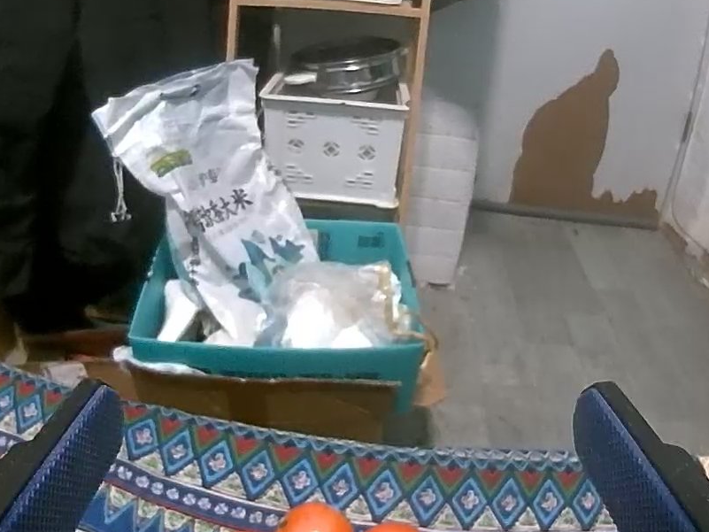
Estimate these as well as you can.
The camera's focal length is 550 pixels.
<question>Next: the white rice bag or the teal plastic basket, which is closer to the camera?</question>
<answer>the white rice bag</answer>
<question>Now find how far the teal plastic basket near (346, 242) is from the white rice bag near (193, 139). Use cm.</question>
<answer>approx. 28.9 centimetres</answer>
